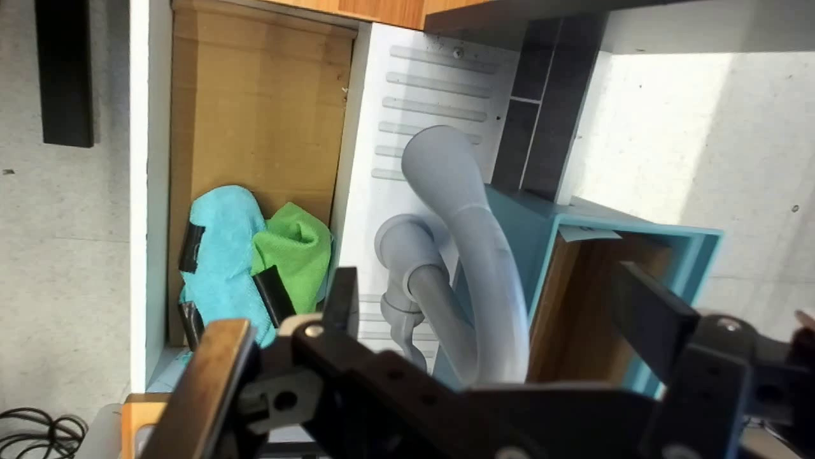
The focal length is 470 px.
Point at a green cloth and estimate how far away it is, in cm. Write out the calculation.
Location: (293, 248)
Opposite edges: (280, 277), (325, 225)
Size in the image = √((325 − 280)² + (277 − 225)²) = 69 px
True size ≈ 5.8 cm
Depth = focal length × true size / size in the image = 470 × 5.8 / 69 = 39.5 cm
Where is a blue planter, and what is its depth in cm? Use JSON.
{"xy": [522, 220], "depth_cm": 25.9}
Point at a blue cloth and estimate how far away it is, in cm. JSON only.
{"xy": [229, 255], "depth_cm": 41.9}
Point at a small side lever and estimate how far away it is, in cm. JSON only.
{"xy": [401, 315], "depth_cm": 35.1}
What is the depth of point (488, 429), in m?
0.07
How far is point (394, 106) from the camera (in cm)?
35.9
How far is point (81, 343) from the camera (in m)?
0.93
